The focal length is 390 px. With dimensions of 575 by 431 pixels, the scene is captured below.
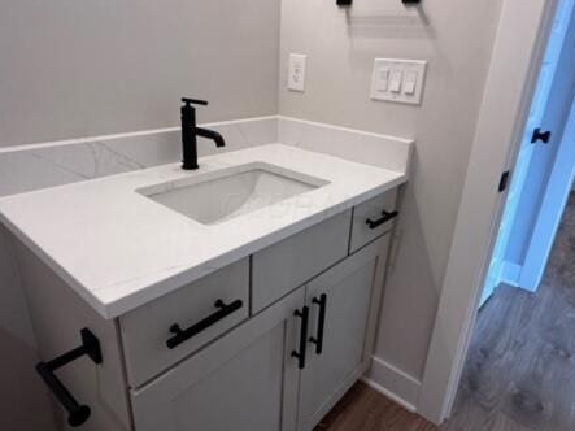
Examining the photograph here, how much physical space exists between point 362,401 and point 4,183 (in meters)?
1.36

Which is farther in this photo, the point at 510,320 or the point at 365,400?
the point at 510,320

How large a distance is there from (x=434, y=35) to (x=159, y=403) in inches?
44.1

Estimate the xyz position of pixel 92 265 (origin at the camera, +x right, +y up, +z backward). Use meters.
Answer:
(-0.32, -0.08, -0.65)

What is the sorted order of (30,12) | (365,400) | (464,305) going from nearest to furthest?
(30,12) < (464,305) < (365,400)

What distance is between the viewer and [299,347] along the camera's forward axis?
104cm

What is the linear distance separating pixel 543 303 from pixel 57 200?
7.63 feet

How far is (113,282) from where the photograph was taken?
601 mm

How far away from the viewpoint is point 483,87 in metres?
1.02

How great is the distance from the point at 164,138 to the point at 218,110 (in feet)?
0.78

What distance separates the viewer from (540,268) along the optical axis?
7.05 ft

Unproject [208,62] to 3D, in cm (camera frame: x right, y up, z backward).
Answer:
(-25, 49, -124)

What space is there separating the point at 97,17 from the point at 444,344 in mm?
1406

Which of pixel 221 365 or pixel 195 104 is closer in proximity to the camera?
pixel 221 365

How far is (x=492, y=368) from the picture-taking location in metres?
1.67

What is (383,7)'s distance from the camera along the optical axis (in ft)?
3.74

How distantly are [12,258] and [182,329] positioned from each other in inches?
23.0

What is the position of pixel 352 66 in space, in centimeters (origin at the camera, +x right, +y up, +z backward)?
(22, 49, -126)

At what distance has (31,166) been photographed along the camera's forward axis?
0.94 meters

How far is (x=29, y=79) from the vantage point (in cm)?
90

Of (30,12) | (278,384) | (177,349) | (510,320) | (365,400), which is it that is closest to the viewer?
(177,349)

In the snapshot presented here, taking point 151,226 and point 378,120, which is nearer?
point 151,226

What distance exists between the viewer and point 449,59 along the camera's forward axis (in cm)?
106
